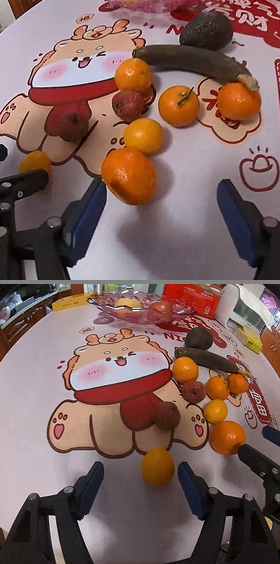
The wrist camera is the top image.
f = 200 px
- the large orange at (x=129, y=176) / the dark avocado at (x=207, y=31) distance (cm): 20
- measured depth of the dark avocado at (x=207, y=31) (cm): 23
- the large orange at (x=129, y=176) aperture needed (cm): 5
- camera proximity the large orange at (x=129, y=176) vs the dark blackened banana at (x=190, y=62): large orange
